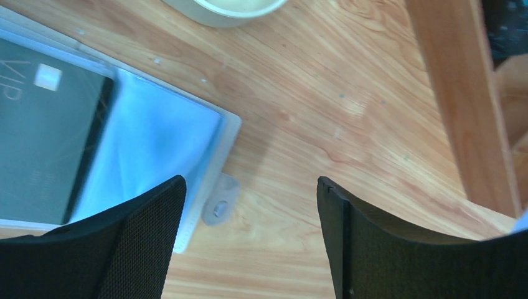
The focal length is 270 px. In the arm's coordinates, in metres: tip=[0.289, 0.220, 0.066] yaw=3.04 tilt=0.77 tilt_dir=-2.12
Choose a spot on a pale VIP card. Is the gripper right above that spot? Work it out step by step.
Pale VIP card: pixel (48, 75)
Going straight down, the gripper lands at: (228, 164)
Error right in the image ≈ -0.093 m
Error up in the image ≈ 0.058 m
Image right, in the arm's axes = (cos(yaw), sin(yaw)) = (cos(3.04), sin(3.04)) = (-0.995, 0.101)
Image up, in the arm's axes = (-sin(yaw), cos(yaw)) = (-0.101, -0.995)
Move = error right · image right + error up · image up = -0.093 · (-0.995, 0.101) + 0.058 · (-0.101, -0.995) = (0.087, -0.067) m
Goal = tip + move = (0.289, 0.220) + (0.087, -0.067) = (0.376, 0.153) m
Length of the move = √(0.087² + (-0.067)²) = 0.110 m
Lined up (within 0.02 m)? 0.110 ≥ 0.02, so no
